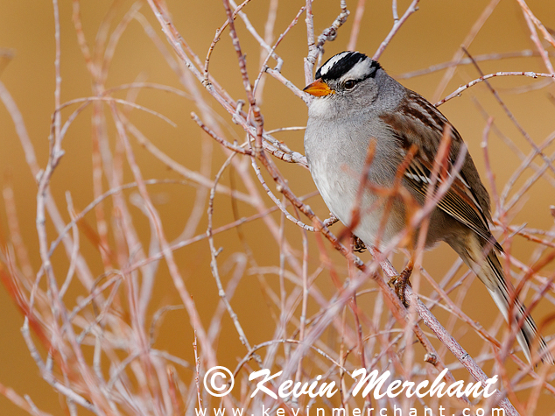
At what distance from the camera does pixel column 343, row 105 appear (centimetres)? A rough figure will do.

Around 40 cm.

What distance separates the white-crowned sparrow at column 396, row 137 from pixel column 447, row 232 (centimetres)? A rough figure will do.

Around 5 cm.

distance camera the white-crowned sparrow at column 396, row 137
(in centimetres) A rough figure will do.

The white-crowned sparrow at column 396, row 137 sits about 40 cm away.

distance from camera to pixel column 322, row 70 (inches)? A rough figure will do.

I'd say 16 in.

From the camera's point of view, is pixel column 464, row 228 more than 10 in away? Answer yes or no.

Yes.

